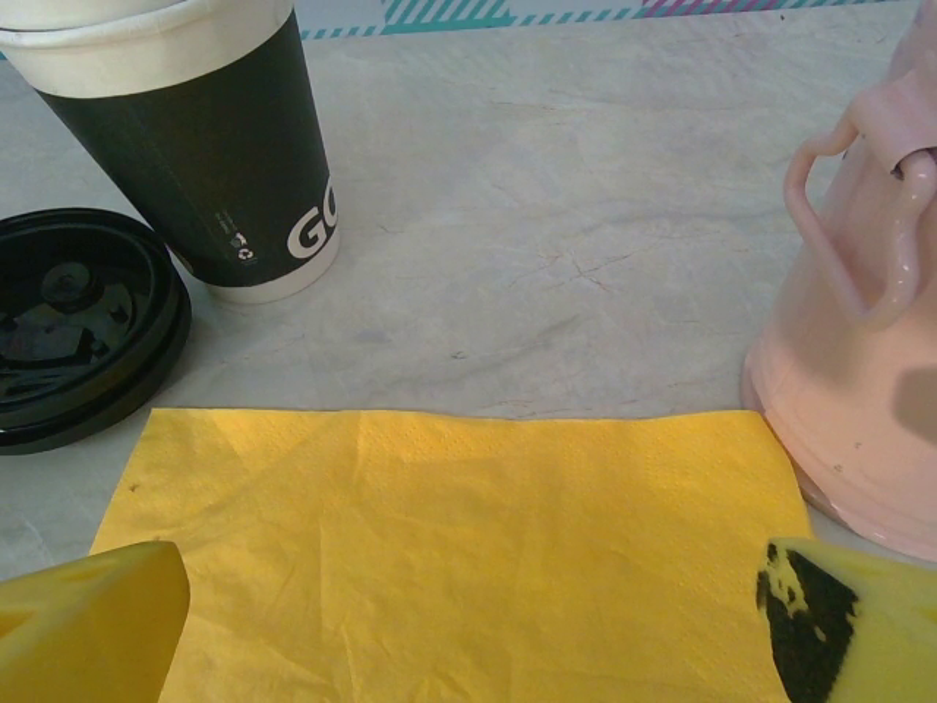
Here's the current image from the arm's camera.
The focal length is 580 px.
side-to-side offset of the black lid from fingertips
Left by 5.3 inches.

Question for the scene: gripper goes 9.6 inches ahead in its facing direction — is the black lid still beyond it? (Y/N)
N.

